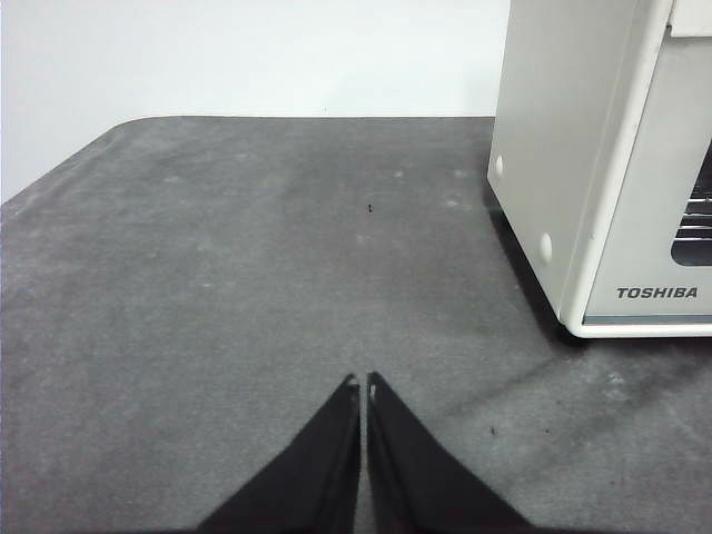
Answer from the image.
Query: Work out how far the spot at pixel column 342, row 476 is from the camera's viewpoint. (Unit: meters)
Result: 0.081
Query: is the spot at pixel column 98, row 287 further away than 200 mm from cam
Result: yep
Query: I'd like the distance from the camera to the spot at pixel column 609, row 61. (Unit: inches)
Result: 8.5
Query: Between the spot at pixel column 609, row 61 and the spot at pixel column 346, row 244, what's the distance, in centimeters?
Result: 23.7
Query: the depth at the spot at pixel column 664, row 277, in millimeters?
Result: 253
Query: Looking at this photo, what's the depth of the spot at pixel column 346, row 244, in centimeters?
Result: 41.0
